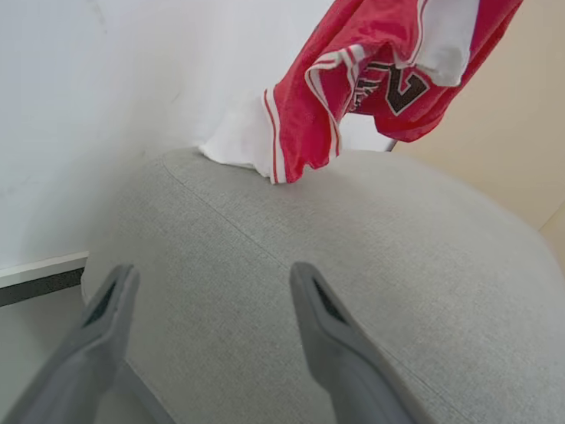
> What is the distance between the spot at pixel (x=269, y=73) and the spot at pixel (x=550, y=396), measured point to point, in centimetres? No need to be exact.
about 62 centimetres
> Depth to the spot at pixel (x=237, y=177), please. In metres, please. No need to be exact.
about 0.42 metres
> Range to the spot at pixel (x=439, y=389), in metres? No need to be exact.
about 0.30 metres
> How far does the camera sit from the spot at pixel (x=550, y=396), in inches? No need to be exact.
about 13 inches
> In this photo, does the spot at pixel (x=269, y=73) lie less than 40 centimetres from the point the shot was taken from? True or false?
false
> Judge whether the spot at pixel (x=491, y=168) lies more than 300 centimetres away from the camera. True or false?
false
